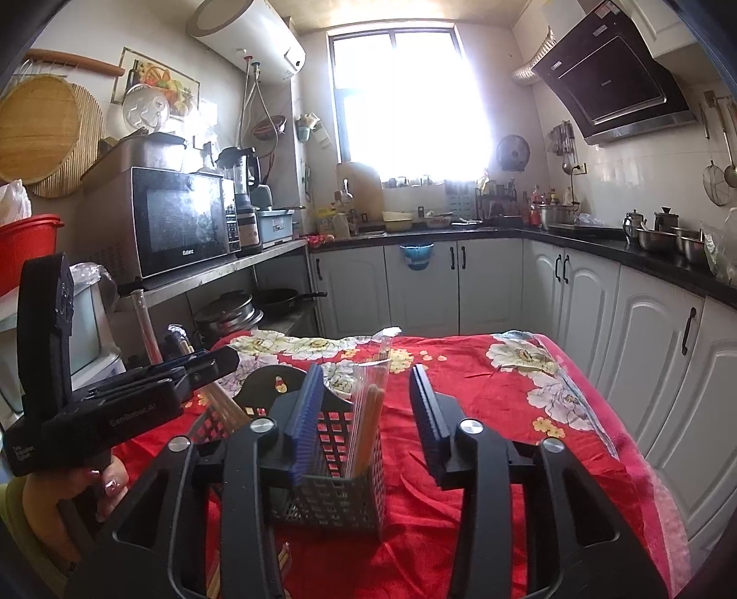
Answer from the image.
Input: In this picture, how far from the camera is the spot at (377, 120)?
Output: About 192.5 cm
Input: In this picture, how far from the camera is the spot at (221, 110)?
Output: About 121.0 cm
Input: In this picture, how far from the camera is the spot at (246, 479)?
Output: About 5.6 cm
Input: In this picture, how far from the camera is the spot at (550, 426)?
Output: About 29.2 cm
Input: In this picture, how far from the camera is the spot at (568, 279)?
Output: About 102.3 cm
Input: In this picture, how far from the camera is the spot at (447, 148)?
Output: About 189.6 cm
